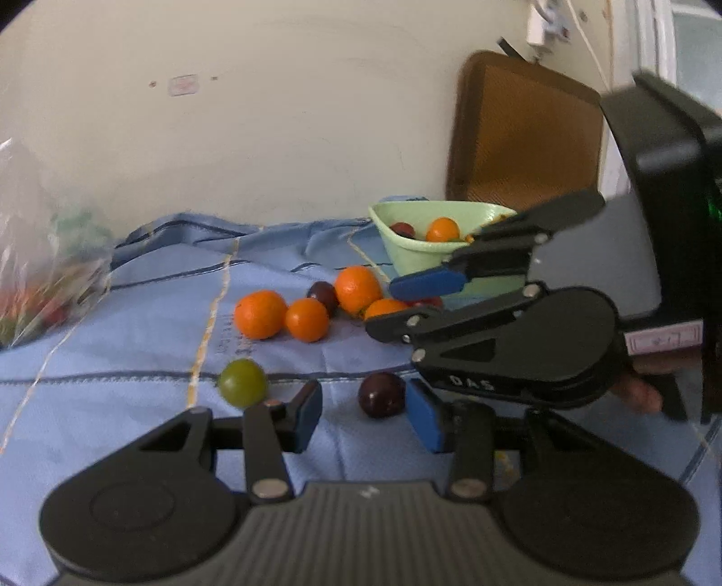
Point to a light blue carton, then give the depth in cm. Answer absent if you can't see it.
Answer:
absent
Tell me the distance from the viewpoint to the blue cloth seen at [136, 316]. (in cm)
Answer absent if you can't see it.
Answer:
24.5
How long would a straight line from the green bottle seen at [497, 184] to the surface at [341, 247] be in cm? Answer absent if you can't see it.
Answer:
absent
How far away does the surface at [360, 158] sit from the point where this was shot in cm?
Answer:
40.8
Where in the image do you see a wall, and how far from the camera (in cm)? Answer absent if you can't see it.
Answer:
[271, 112], 34.1 cm
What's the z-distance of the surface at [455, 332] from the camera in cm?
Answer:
14.3
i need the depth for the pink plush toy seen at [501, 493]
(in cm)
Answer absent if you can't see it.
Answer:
absent
